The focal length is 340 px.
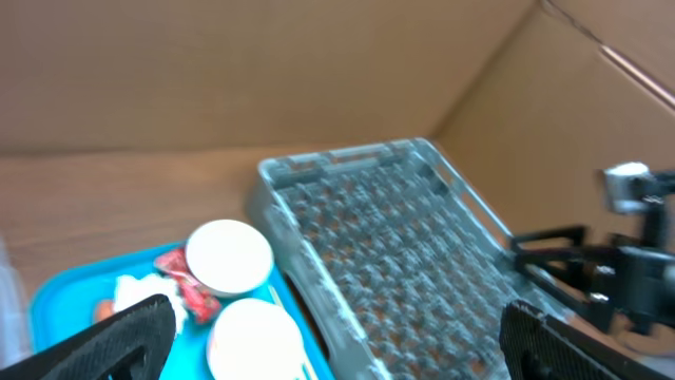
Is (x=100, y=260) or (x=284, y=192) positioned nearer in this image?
(x=100, y=260)

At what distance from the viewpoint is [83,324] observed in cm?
41.4

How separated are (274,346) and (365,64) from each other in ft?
1.82

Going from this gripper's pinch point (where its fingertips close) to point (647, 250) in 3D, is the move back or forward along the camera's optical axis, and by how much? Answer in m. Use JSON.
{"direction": "forward", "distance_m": 0.159}

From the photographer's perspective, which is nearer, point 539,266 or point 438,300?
point 539,266

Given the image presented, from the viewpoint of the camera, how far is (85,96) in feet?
1.62

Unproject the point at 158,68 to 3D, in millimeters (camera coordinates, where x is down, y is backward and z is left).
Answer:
(-184, -509, 269)

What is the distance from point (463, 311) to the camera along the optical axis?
65.3cm

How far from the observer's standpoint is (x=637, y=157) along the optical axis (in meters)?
0.73

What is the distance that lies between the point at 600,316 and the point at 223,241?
1.491 feet

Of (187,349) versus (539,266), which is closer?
(539,266)

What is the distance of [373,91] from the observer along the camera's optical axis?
798 mm

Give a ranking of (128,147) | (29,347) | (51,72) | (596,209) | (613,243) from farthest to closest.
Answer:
(596,209) > (128,147) > (51,72) > (29,347) > (613,243)

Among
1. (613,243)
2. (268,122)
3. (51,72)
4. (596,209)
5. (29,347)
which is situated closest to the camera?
(613,243)

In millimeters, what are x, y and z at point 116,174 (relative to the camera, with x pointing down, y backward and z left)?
(-27, -566, 370)

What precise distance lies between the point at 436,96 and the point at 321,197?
1.579 feet

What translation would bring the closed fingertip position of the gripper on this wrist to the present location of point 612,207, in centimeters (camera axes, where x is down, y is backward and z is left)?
(-1.9, -20.1, -24.1)

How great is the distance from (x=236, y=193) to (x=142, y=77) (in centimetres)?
24.5

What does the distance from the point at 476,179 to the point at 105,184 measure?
0.94 m

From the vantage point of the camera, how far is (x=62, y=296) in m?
0.42

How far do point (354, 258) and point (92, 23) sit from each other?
52.3 cm

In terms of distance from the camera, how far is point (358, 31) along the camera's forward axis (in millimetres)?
635

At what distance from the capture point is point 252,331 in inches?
17.62

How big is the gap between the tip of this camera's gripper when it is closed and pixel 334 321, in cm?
42.5

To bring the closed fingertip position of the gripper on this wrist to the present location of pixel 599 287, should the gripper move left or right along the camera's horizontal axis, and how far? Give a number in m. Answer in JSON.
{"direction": "right", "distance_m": 0.200}

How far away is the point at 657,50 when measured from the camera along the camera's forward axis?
2.271 feet

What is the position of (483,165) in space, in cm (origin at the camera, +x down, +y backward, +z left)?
(-7.7, -101.8, -43.2)
